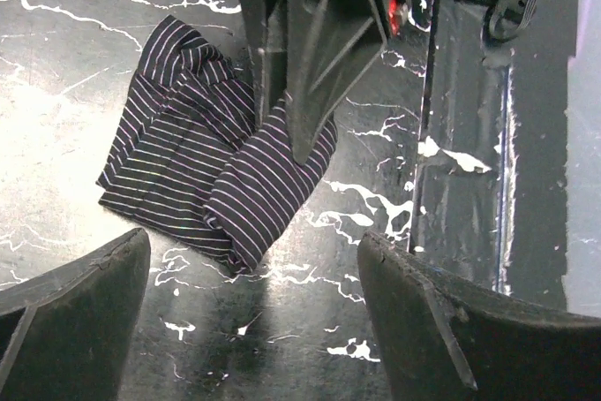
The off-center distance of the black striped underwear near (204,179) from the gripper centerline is 0.028 meters left.
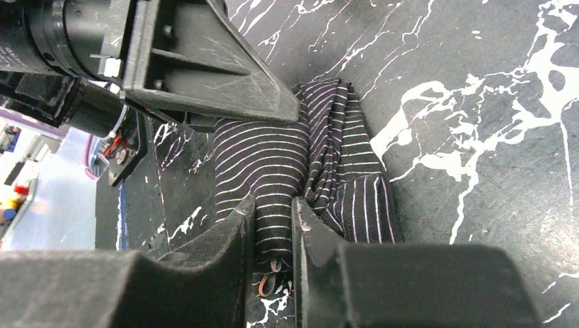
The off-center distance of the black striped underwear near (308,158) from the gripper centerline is 0.018 meters right.
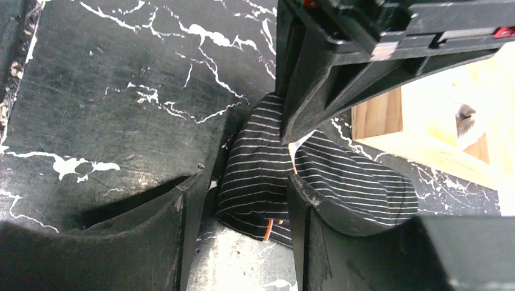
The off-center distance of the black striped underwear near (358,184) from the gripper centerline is 0.098 meters right.
